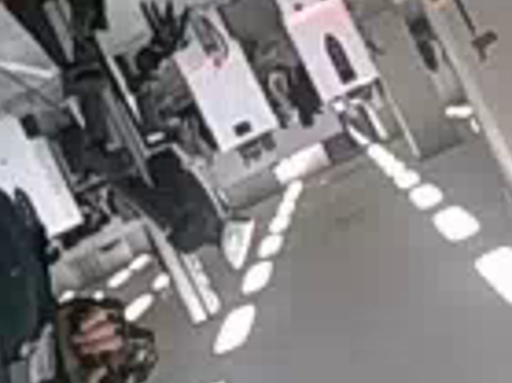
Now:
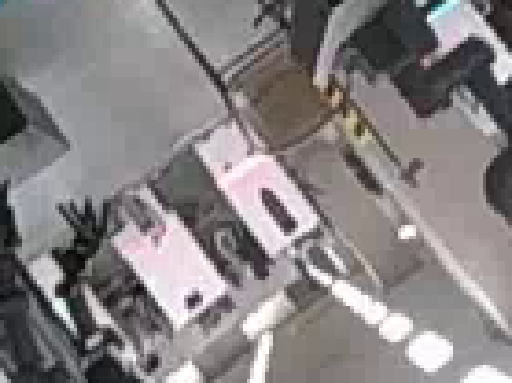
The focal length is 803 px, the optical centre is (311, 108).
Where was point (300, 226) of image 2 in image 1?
[358, 78]
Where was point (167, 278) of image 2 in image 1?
[221, 102]
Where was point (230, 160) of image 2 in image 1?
[301, 0]
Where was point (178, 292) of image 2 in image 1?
[229, 118]
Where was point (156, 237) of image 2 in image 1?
[218, 61]
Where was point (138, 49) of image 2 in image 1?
out of view
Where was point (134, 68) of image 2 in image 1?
out of view
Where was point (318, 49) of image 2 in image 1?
out of view
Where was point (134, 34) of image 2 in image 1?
out of view
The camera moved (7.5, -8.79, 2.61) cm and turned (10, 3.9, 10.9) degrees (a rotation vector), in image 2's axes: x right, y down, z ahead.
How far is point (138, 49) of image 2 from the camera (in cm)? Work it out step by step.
Match in image 1: out of view, so can't triangulate
Depth ≈ 368.7 cm
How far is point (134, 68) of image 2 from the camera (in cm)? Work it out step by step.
Match in image 1: out of view, so can't triangulate
Depth ≈ 387.9 cm
